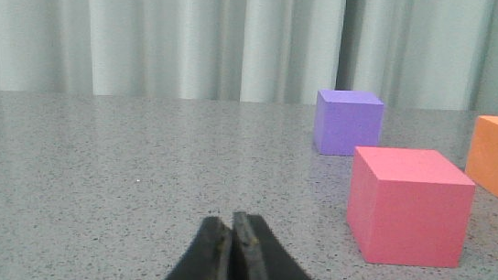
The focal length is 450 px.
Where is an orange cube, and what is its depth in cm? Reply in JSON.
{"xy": [497, 157], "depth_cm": 40.7}
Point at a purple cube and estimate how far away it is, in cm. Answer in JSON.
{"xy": [349, 123], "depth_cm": 47.7}
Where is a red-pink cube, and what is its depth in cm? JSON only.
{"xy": [408, 206], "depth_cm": 28.3}
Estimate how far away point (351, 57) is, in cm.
70.7
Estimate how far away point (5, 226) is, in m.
0.321
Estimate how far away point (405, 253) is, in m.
0.294
